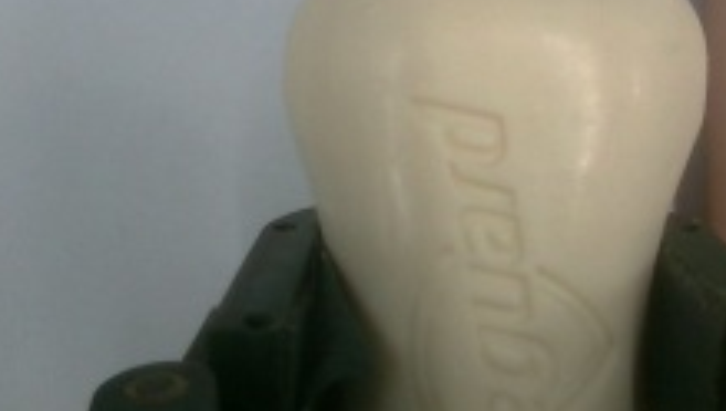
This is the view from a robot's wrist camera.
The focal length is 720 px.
Input: Looking at this photo, what's the depth of the cream soap bar located at x=502, y=263?
(1) 5.2 centimetres
(2) 3.5 centimetres
(3) 7.8 centimetres
Output: (3) 7.8 centimetres
Input: Can you measure the surface at x=121, y=120 to the cream soap bar located at x=502, y=263?
(1) 9.7 centimetres
(2) 5.2 centimetres
Output: (1) 9.7 centimetres
Input: Let me know the depth of the surface at x=121, y=120.
(1) 26.7 centimetres
(2) 4.5 centimetres
(3) 14.8 centimetres
(4) 8.1 centimetres
Output: (3) 14.8 centimetres
